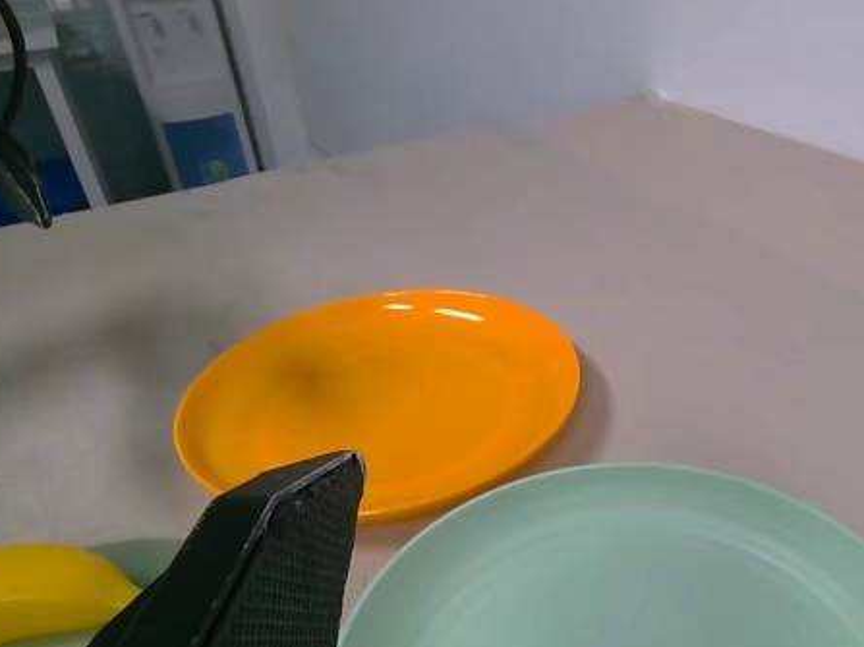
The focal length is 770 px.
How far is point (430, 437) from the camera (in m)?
0.373
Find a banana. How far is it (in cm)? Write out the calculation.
Position in the image: (20, 591)
Endpoints: (16, 544), (40, 634)
Size in the image = √((40 − 16)² + (634 − 544)²) = 93 px
Physical size ≈ 3.4 cm
Depth = focal length × physical size / size in the image = 770 × 3.4 / 93 = 28.2 cm
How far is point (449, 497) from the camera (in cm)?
31.6
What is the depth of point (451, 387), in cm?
40.9
